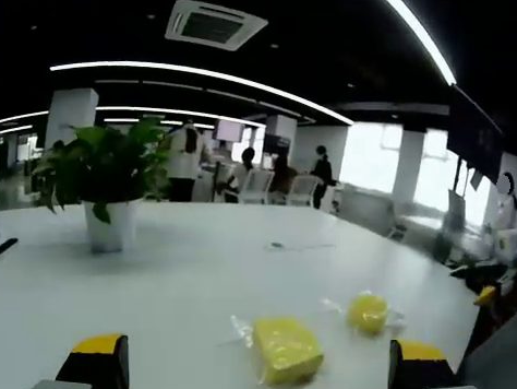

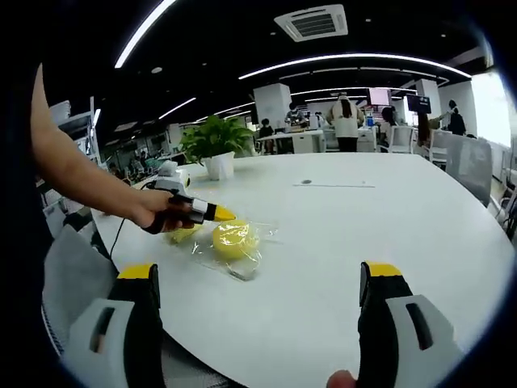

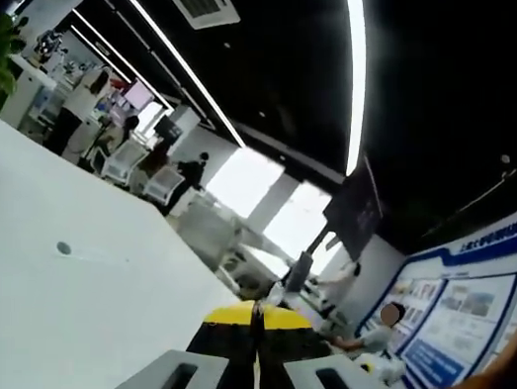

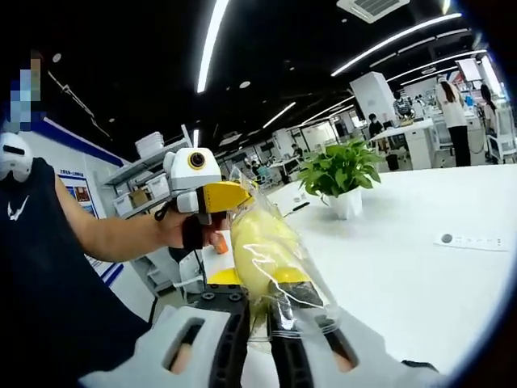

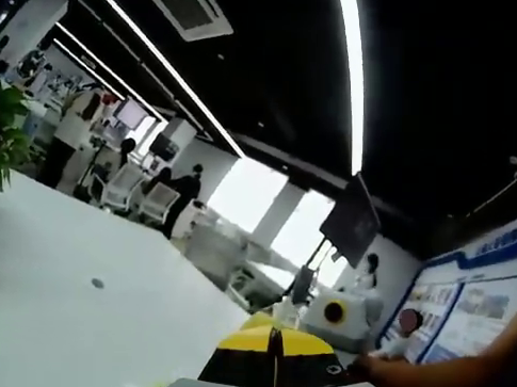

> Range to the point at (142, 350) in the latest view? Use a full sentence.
Measured from the camera, the point at (142, 350) in the latest view is 0.357 m away.
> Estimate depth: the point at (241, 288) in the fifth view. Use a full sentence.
From the lens, the point at (241, 288) in the fifth view is about 2.333 m away.
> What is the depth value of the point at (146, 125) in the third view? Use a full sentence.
The range from the camera to the point at (146, 125) in the third view is 5.381 m.
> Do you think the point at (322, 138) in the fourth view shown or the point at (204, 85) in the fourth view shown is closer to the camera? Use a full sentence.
Of the point at (322, 138) in the fourth view shown and the point at (204, 85) in the fourth view shown, the camera is closer to the point at (204, 85) in the fourth view shown.
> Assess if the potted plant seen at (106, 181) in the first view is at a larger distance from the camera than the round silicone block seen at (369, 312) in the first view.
Yes.
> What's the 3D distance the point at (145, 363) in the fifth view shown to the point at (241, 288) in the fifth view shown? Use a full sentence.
Going straight from the point at (145, 363) in the fifth view shown to the point at (241, 288) in the fifth view shown covers 2.128 m.
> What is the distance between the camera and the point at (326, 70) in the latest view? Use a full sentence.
The point at (326, 70) in the latest view lies at roughly 2.179 m from the camera.
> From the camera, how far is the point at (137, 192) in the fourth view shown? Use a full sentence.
The point at (137, 192) in the fourth view shown has a depth from the camera of 1.798 m.
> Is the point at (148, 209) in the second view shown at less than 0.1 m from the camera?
No.
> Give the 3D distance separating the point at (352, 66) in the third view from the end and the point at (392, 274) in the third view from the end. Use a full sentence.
Going straight from the point at (352, 66) in the third view from the end to the point at (392, 274) in the third view from the end covers 4.147 m.
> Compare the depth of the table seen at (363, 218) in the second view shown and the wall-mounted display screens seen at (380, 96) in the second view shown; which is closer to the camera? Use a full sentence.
Of the table seen at (363, 218) in the second view shown and the wall-mounted display screens seen at (380, 96) in the second view shown, nearest the camera position is the table.
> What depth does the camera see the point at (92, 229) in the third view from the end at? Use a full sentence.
Seen from the camera, the point at (92, 229) in the third view from the end lies at a depth of 0.465 m.
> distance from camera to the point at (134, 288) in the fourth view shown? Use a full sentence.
The depth of the point at (134, 288) in the fourth view shown is 1.560 m.
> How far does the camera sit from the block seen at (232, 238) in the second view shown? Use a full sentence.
From the lens, the block seen at (232, 238) in the second view shown is about 0.300 m away.
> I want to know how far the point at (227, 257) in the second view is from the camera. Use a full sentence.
The distance between the lens and the point at (227, 257) in the second view is 0.308 m.
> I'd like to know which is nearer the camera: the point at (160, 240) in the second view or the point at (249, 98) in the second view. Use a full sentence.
Comparing the point at (160, 240) in the second view and the point at (249, 98) in the second view, the smaller distance from the camera belongs to the point at (160, 240) in the second view.
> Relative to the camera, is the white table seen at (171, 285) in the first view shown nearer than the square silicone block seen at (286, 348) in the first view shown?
No.
